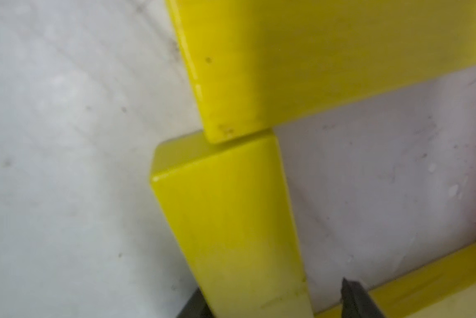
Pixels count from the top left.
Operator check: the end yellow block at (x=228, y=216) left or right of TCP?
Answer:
left
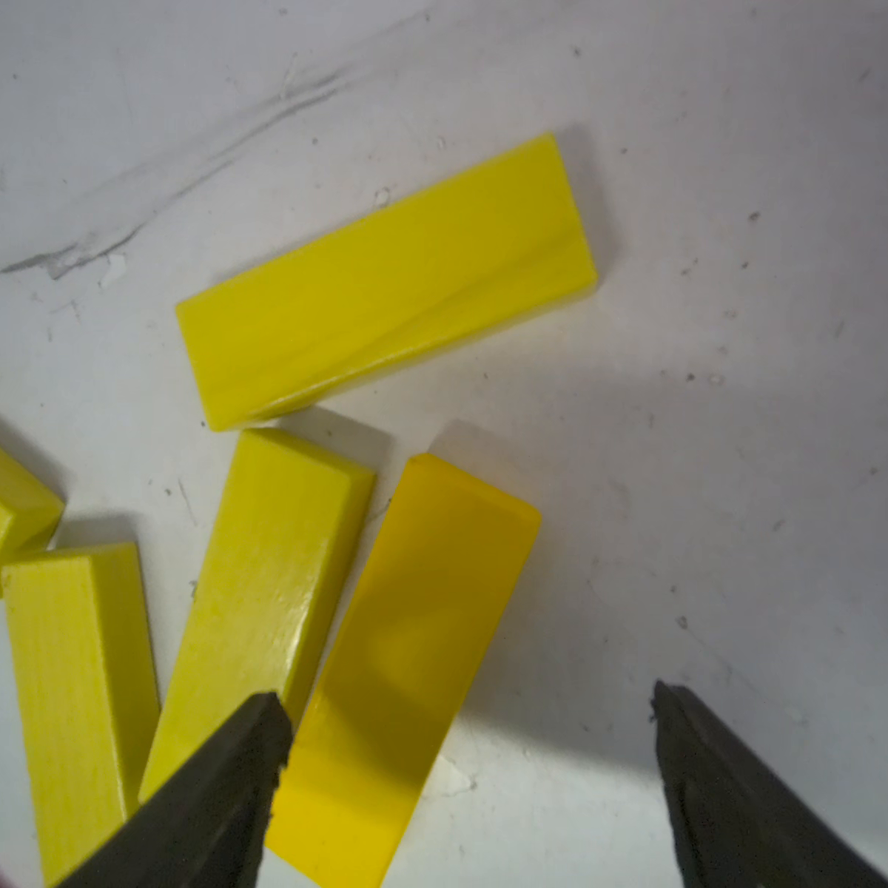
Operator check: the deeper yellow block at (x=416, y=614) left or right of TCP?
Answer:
left
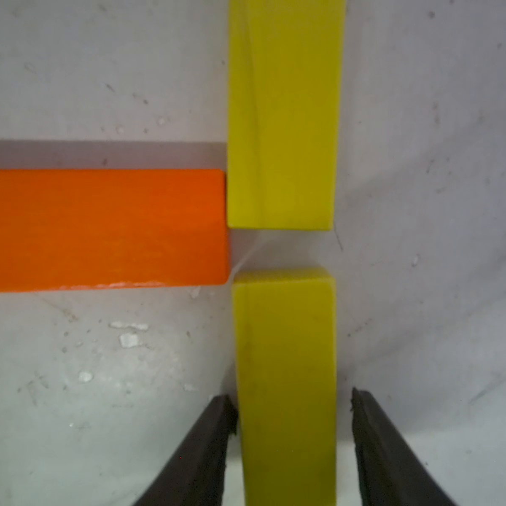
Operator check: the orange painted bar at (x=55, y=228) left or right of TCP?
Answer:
left
